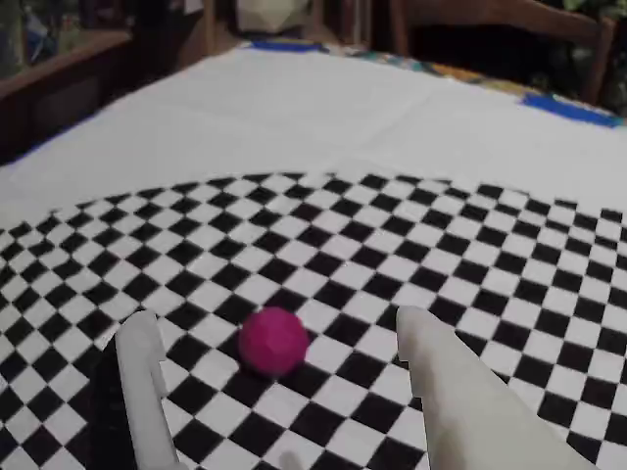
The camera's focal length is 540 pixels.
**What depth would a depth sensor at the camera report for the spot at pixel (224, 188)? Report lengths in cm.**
39.7 cm.

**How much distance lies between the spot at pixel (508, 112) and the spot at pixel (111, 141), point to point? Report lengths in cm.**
40.4 cm.

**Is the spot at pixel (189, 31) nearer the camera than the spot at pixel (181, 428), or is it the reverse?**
The spot at pixel (181, 428).

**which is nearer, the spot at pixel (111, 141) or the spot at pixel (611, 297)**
The spot at pixel (611, 297).

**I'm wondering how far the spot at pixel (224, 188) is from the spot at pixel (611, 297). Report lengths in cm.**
28.6 cm.

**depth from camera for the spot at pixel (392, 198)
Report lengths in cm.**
38.8 cm.

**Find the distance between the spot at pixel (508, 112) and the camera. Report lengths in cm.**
52.9 cm.

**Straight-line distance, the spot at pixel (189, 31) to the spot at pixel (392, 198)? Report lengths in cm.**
95.6 cm.

